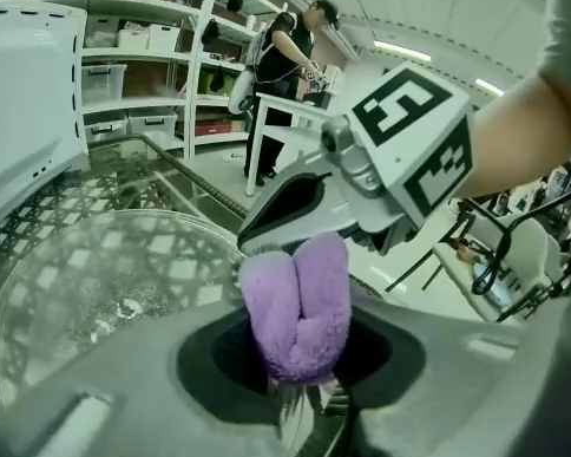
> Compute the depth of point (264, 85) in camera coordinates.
Approx. 106.3 centimetres.
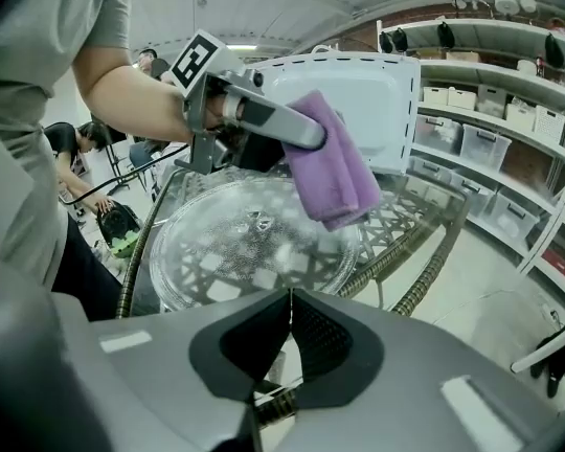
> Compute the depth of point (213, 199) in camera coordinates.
Approx. 24.5 centimetres.
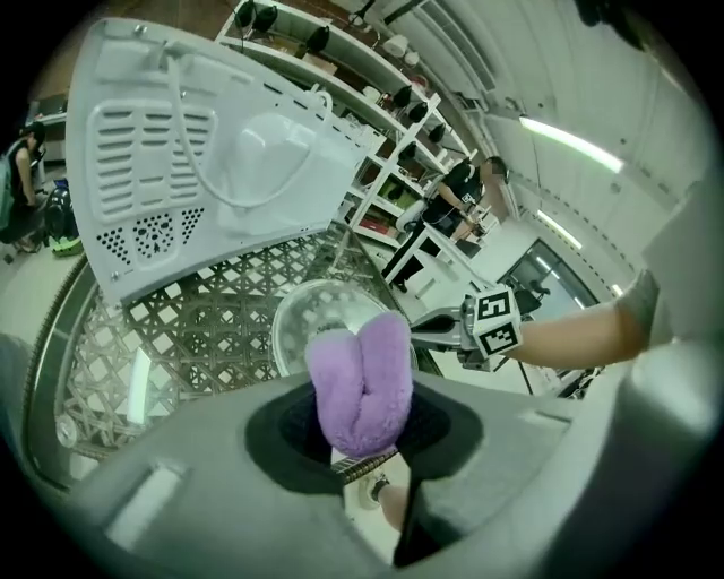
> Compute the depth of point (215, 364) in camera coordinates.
Approx. 14.9 centimetres.
